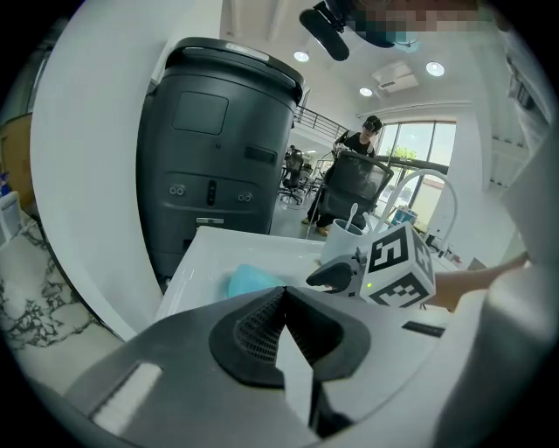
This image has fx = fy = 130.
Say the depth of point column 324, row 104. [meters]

4.193

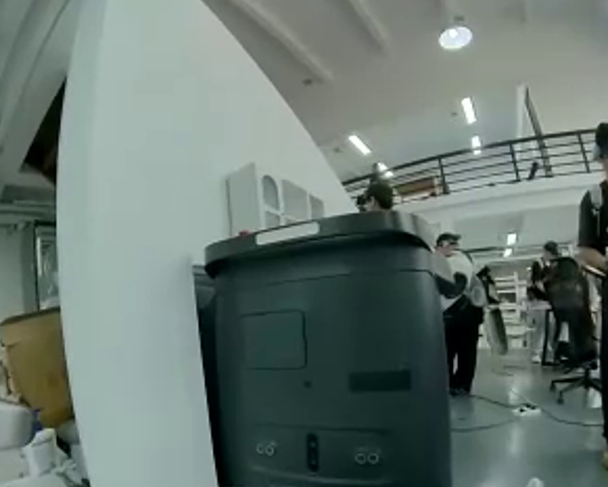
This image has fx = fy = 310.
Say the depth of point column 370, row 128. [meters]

5.977

